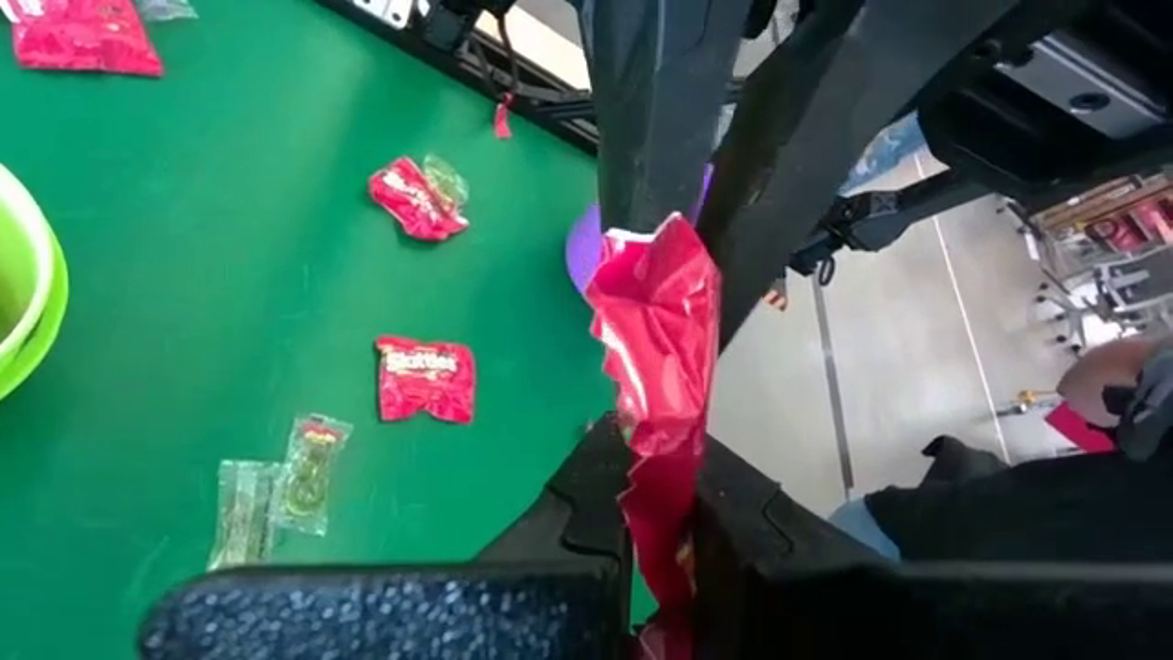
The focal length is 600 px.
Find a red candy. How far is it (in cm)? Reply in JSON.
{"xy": [426, 369], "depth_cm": 47.0}
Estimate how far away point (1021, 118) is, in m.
0.140
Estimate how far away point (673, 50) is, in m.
0.082
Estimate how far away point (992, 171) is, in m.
0.142
